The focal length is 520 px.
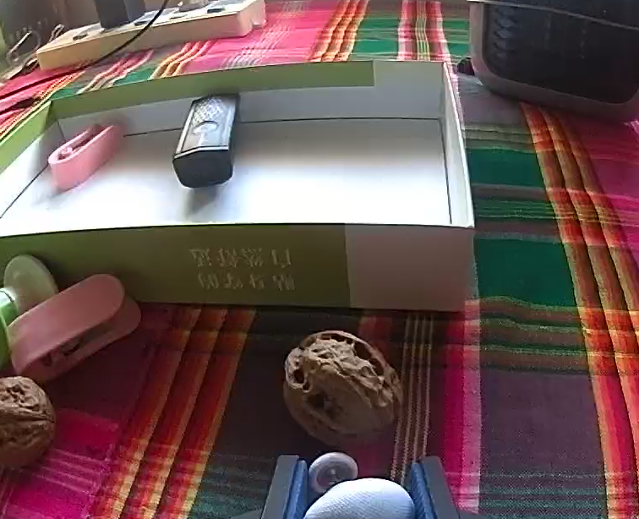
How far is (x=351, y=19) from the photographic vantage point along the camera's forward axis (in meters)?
0.463

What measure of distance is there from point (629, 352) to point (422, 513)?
101 millimetres

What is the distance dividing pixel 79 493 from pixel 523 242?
7.02 inches

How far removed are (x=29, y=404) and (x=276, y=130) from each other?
7.46 inches

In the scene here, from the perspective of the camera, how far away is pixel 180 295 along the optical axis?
0.177 meters

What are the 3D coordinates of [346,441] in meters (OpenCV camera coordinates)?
(0.007, 0.046, 0.126)

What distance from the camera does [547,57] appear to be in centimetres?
25.7

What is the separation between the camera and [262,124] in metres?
0.283

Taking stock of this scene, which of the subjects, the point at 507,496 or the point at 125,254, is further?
the point at 125,254

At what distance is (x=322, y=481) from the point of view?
115mm

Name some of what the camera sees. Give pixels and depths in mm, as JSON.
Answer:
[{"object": "heater", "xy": [571, 6], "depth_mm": 234}, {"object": "walnut", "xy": [342, 384], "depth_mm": 122}, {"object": "green box", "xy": [187, 274], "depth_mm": 169}]

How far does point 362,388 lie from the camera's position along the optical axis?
0.122 metres

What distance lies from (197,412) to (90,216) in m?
0.134

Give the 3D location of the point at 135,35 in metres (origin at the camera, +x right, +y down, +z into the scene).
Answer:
(-0.180, -0.225, 0.458)

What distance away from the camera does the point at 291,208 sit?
218mm

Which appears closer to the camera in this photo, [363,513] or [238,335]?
[363,513]

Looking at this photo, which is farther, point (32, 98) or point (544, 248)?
point (32, 98)

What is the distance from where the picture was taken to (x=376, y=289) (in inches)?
6.35
